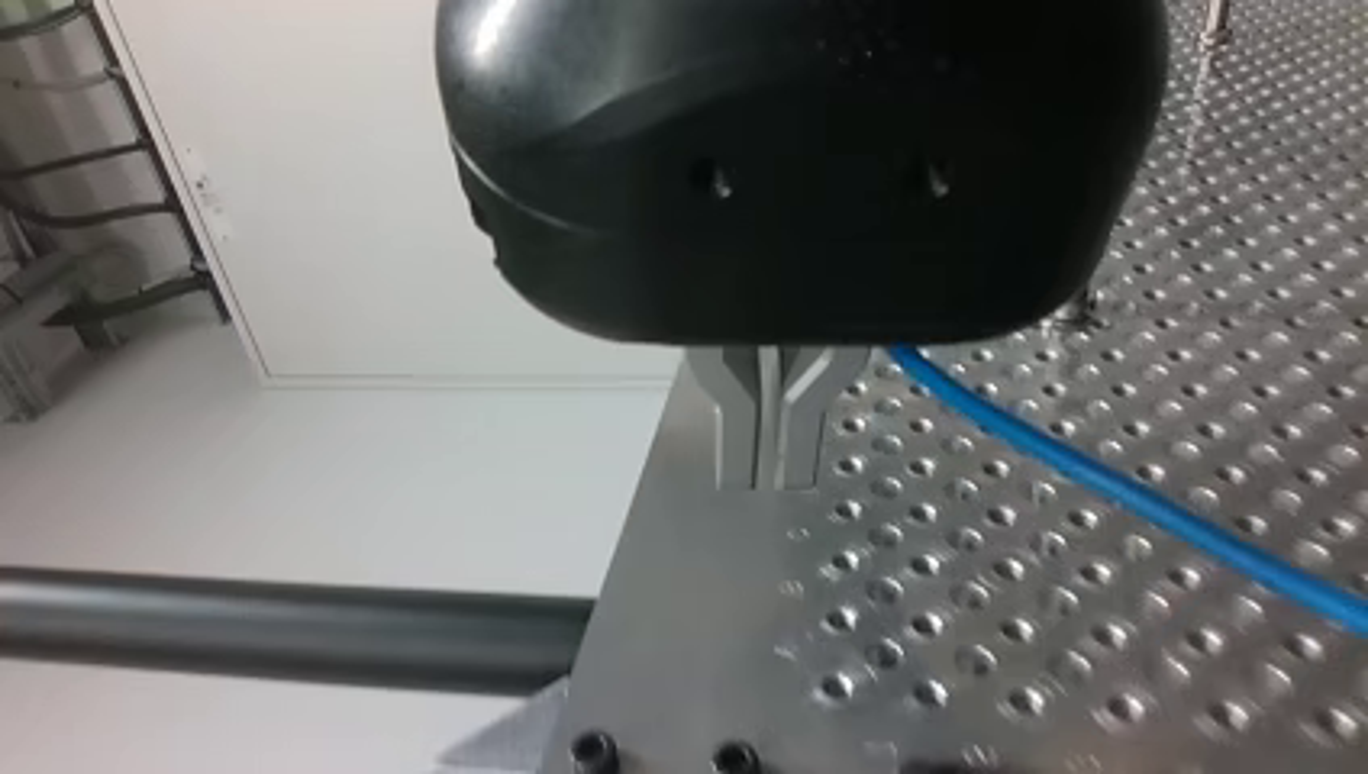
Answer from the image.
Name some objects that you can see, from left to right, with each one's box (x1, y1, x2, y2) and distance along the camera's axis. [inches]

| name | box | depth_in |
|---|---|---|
| black metal pipe | [0, 568, 594, 697] | 11.3 |
| black metal pipe | [0, 190, 174, 229] | 67.9 |
| black metal pipe | [45, 271, 213, 326] | 70.3 |
| metal post | [1042, 287, 1103, 332] | 13.3 |

